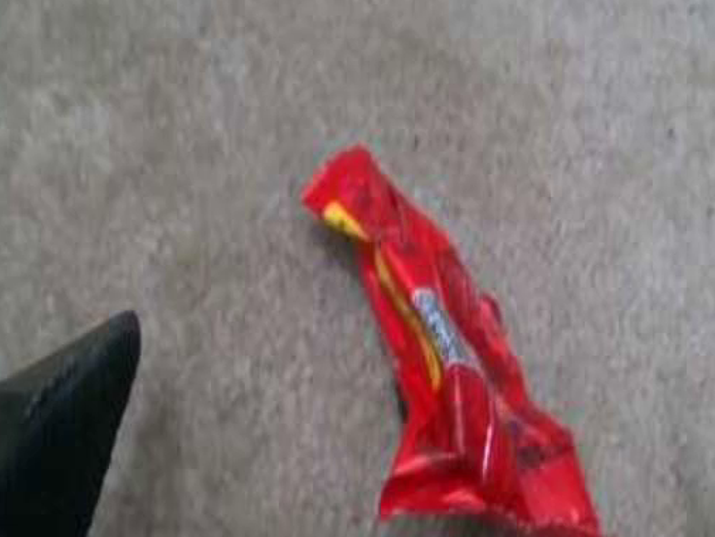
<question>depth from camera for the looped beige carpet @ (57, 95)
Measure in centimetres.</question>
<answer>16.9 centimetres</answer>
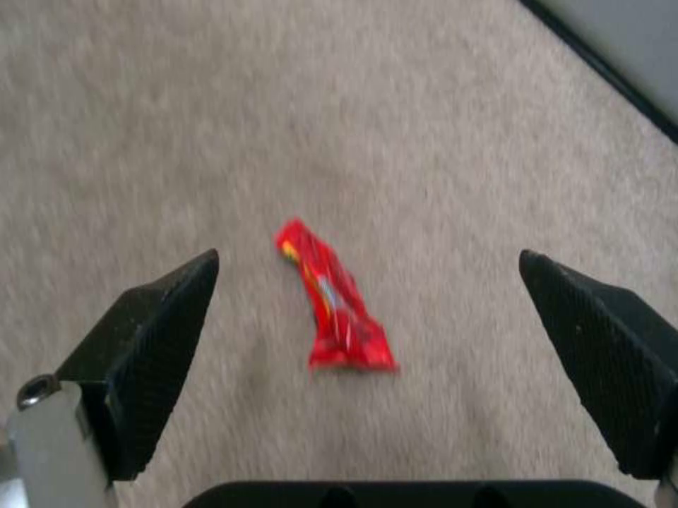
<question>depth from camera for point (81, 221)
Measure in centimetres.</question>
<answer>18.2 centimetres</answer>
